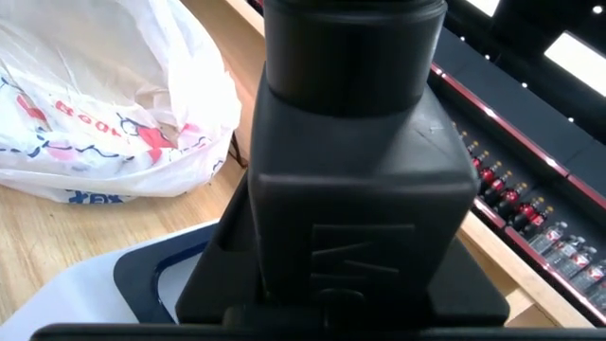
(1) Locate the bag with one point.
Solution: (104, 104)
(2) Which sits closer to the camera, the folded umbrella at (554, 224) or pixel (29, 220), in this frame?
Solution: folded umbrella not visible
